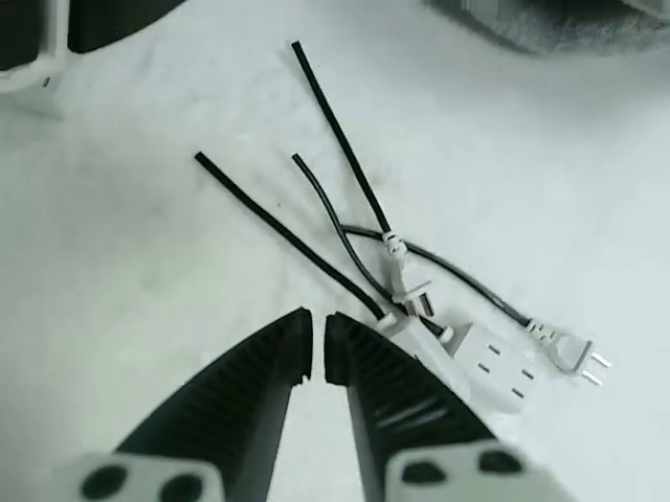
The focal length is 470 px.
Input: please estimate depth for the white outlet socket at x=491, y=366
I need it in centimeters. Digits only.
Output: 25.7
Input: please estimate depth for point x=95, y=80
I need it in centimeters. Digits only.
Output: 25.6
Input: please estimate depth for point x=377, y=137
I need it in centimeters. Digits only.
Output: 29.1
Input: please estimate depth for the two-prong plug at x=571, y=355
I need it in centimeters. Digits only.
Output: 27.9
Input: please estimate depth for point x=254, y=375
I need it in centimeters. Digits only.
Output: 10.2
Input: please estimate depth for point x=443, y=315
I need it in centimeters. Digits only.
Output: 27.3
